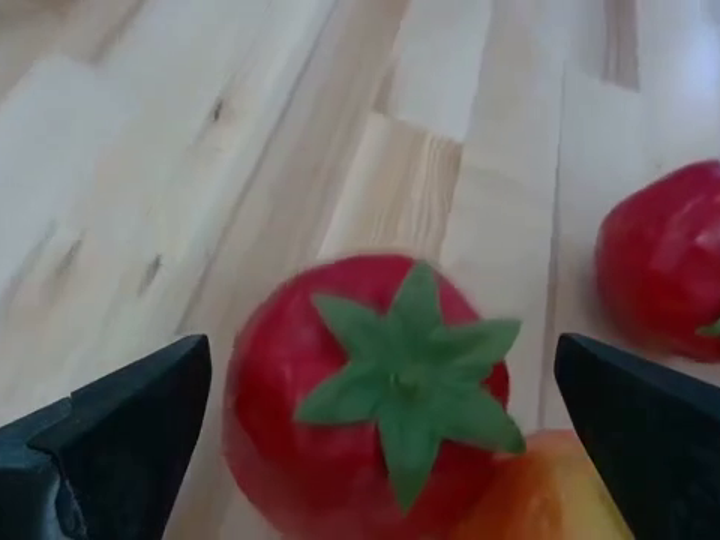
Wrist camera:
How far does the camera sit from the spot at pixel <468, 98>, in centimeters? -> 23.0 cm
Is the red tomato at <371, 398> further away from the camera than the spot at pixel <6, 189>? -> no
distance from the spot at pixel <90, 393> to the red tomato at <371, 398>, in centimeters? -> 4.8 cm
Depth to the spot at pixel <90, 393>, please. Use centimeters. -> 7.4 cm
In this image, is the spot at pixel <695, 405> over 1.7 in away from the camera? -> yes
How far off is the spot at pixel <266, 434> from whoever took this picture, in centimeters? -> 9.3 cm
